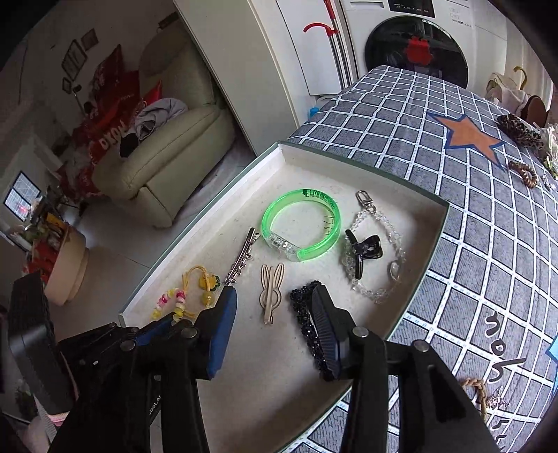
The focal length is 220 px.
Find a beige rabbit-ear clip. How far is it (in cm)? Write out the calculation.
Pixel: (270, 293)
Edges: (269, 324), (272, 266)
Size in pixels = √((272 - 269)² + (324 - 266)²) = 58 px
Actual size ≈ 5.2 cm
Distance = focal length · actual size / size in pixels = 220 · 5.2 / 58 = 19.7 cm
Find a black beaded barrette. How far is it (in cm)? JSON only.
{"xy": [307, 321], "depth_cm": 15.8}
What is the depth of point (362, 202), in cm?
19.7
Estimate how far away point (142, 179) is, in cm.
69.3
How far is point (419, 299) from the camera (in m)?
0.142
